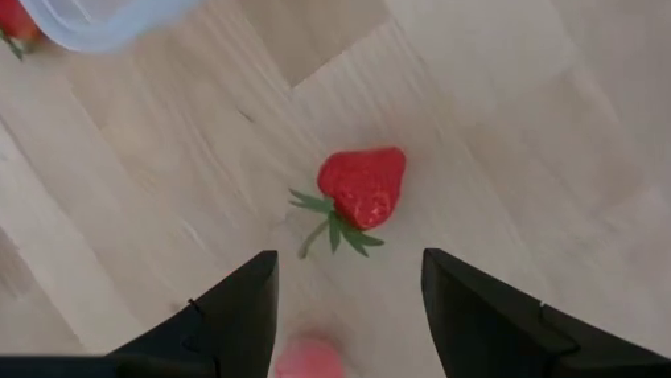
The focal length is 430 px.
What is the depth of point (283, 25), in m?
0.170
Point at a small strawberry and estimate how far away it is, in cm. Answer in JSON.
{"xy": [361, 176], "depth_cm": 15.5}
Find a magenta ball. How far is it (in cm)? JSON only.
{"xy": [308, 368], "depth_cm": 18.3}
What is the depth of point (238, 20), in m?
0.174
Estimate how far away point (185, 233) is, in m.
0.207
